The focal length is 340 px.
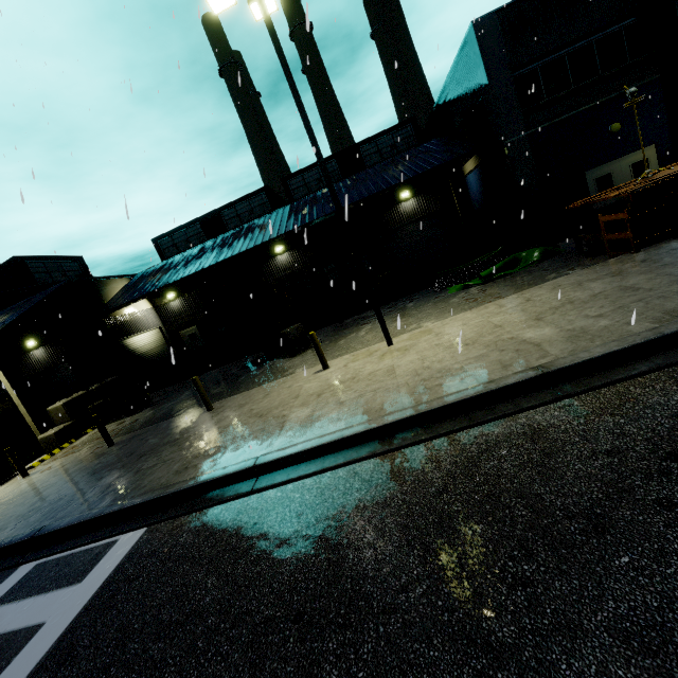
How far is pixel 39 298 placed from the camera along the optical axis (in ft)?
60.5

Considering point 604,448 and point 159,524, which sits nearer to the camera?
point 604,448

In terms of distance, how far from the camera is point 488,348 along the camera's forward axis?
693 cm

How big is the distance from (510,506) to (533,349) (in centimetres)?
350

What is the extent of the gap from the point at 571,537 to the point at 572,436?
147cm

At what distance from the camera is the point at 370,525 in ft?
13.1

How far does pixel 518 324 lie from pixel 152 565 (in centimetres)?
803

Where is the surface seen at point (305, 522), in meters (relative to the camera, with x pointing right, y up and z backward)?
(-0.44, -2.42, -4.46)

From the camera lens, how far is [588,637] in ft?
7.49

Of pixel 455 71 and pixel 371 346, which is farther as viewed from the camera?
pixel 455 71

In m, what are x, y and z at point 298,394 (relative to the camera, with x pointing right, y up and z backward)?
(-1.07, -1.46, -8.91)

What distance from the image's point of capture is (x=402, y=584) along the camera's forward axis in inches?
124

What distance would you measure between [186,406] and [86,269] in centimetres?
1906

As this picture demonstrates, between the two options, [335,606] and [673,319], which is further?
[673,319]

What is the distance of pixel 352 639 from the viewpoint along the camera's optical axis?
286cm

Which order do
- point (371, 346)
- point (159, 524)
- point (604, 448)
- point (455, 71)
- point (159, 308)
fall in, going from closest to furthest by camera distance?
1. point (604, 448)
2. point (159, 524)
3. point (371, 346)
4. point (455, 71)
5. point (159, 308)

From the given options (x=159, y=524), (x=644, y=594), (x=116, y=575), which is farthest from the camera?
(x=159, y=524)

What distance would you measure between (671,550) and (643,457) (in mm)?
1108

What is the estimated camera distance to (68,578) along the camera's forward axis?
17.6 feet

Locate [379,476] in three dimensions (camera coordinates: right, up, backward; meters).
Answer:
(0.58, -1.94, -4.79)

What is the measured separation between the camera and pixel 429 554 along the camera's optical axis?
333cm

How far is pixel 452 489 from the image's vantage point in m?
4.01

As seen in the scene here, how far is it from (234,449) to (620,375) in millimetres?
6754
